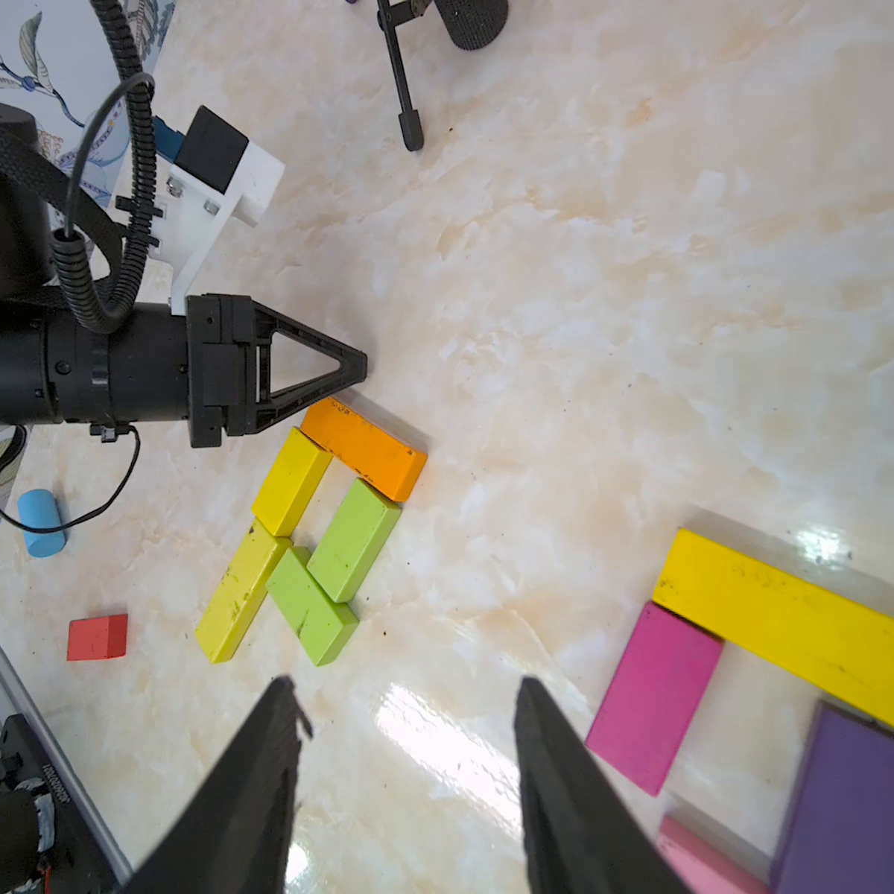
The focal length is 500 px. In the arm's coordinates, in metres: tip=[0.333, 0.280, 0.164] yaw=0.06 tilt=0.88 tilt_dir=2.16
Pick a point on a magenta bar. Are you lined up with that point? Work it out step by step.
Magenta bar: pixel (654, 697)
Going straight down, the gripper lands at: (599, 639)
Error right in the image: about 0.022 m
Error up in the image: about -0.016 m
Image right, in the arm's axes = (cos(yaw), sin(yaw)) = (cos(0.06), sin(0.06)) = (0.998, 0.060)
Image up, in the arm's axes = (-sin(yaw), cos(yaw)) = (-0.060, 0.998)
Move = error right * image right + error up * image up = 0.022 * (0.998, 0.060) + (-0.016) * (-0.060, 0.998) = (0.023, -0.015) m
Target = tip + move = (0.333, 0.280) + (0.023, -0.015) = (0.356, 0.265) m
Distance to move = sqrt(0.023^2 + (-0.015)^2) = 0.027 m
Lined up (within 0.02 m)? 0.027 >= 0.02, so no
